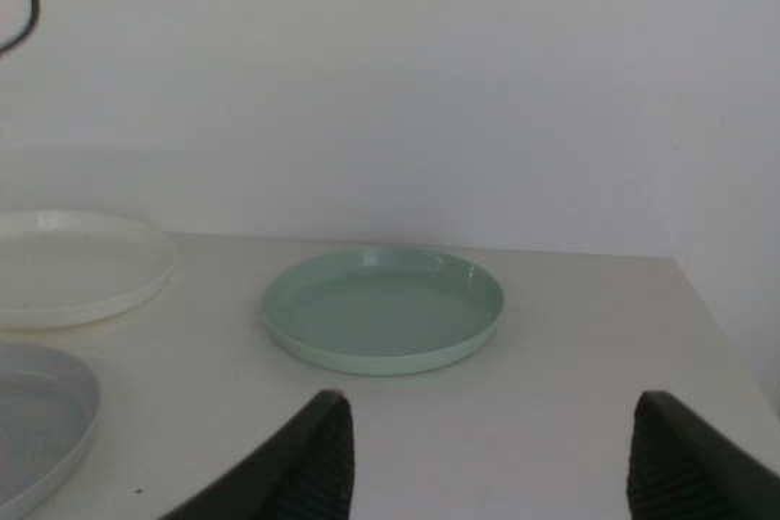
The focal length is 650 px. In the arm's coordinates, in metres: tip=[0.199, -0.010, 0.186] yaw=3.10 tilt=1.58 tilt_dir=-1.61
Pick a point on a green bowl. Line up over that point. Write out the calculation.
Green bowl: pixel (384, 306)
Going straight down, the gripper lands: below the image
Offset right in the image ~ -0.069 m
Offset up in the image ~ 0.390 m
Image right, in the arm's axes = (cos(yaw), sin(yaw)) = (cos(3.10), sin(3.10)) = (-0.999, 0.042)
Image up, in the arm's axes = (-sin(yaw), cos(yaw)) = (-0.042, -0.999)
Move = offset right * image right + offset up * image up = -0.069 * (-0.999, 0.042) + 0.390 * (-0.042, -0.999) = (0.053, -0.393) m
New position = tip + move = (0.199, -0.010) + (0.053, -0.393) = (0.252, -0.403) m
Length of the move = sqrt(0.053**2 + (-0.393)**2) = 0.397 m
Lined up before the move (within 0.02 m)? 0.397 >= 0.02, so no
